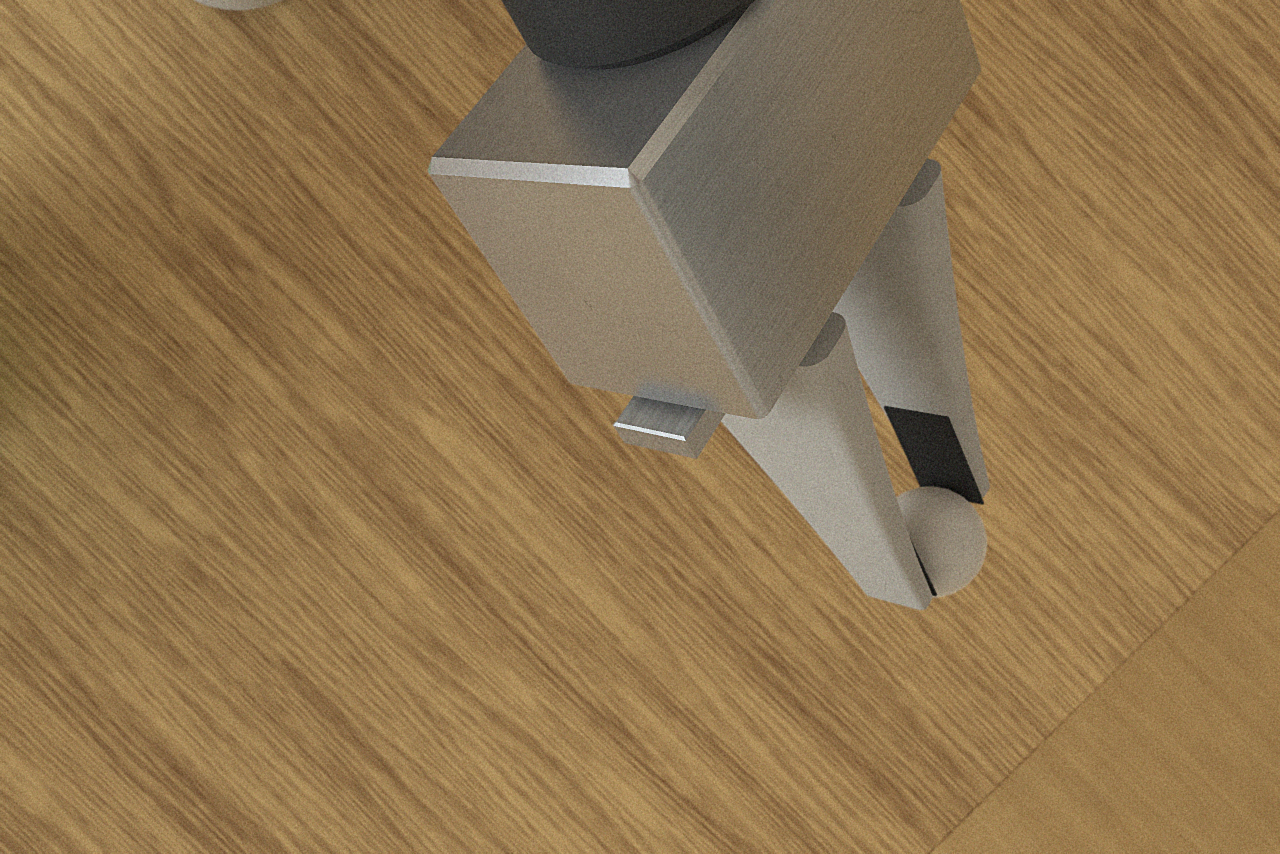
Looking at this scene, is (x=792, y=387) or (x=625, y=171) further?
(x=792, y=387)

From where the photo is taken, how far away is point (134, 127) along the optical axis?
0.66 meters

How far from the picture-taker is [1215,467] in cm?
66.6

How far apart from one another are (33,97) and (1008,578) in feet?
1.68

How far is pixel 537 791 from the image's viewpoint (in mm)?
668

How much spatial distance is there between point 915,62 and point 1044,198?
43.5 cm

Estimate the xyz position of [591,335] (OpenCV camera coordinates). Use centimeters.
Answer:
(-0.8, -1.6, 24.4)

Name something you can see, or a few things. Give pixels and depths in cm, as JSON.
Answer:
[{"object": "ball", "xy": [944, 536], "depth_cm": 32.5}]

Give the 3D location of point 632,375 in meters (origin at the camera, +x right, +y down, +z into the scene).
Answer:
(-0.001, -0.009, 0.248)

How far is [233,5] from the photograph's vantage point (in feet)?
2.14

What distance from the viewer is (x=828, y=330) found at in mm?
255

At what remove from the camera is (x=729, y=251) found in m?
0.22

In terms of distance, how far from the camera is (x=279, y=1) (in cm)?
65.8

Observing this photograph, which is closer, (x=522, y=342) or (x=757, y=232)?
(x=757, y=232)

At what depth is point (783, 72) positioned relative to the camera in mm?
224

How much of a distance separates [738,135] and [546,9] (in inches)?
1.37

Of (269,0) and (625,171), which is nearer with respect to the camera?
(625,171)

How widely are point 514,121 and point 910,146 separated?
77mm
